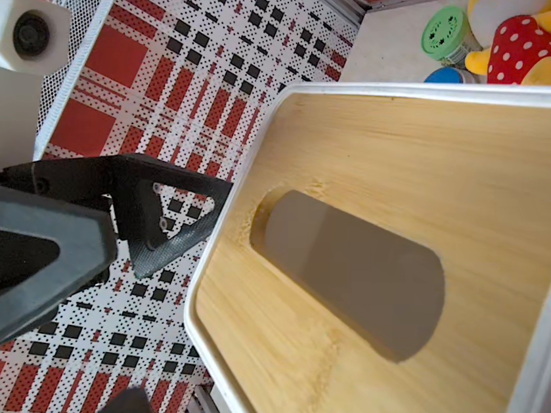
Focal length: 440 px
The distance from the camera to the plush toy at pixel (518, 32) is 41 centimetres.
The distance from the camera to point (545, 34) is 39 centimetres.
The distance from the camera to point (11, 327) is 16 centimetres.
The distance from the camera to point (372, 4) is 84 centimetres.
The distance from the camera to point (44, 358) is 77 centimetres.
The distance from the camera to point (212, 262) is 23 centimetres.
